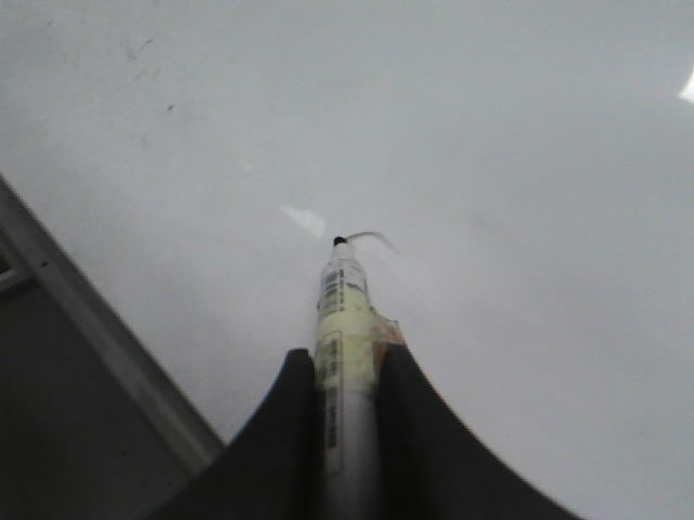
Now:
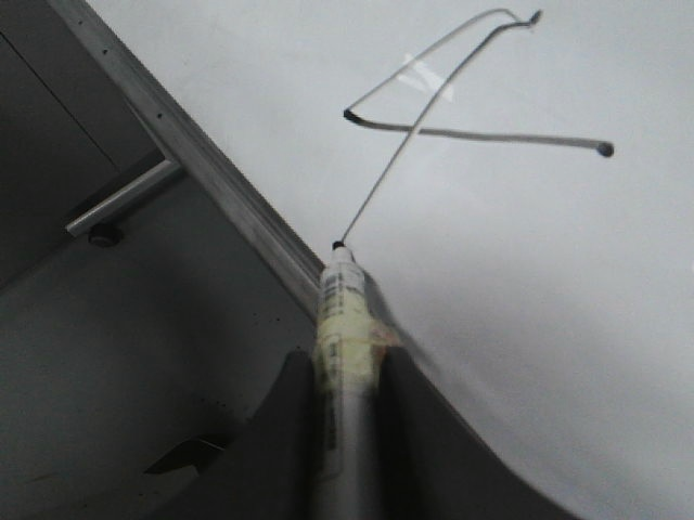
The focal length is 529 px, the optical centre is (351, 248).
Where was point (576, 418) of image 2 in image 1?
out of view
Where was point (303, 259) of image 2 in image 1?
[188, 419]
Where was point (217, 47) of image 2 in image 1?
[117, 208]
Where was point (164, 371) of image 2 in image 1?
out of view
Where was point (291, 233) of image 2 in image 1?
[178, 392]
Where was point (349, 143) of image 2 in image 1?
[243, 311]
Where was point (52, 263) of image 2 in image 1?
out of view
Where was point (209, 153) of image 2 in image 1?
[97, 306]
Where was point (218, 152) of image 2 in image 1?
[106, 305]
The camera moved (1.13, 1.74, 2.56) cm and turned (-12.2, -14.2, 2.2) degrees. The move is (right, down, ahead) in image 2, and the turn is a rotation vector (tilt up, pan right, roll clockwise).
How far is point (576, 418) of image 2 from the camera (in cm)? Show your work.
In image 1: out of view, so can't triangulate
Depth ~ 15.5 cm
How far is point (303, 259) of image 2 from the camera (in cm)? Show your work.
In image 1: (188, 419)
Lens distortion: small
Without the rotation = (188, 419) rotated by (12.2, 14.2, -2.2) degrees = (332, 299)
Shift in y = 299 - 259 = 40 px
Pixels from centre = 299 - 248 = 51 px
Depth = (focal length * move down - pixels from centre * move ahead) / shift = (529 * 1.74 - 51 * 2.56) / 40 = (920.46 - 130.56) / 40 = 789.9 / 40 = 19.7 cm
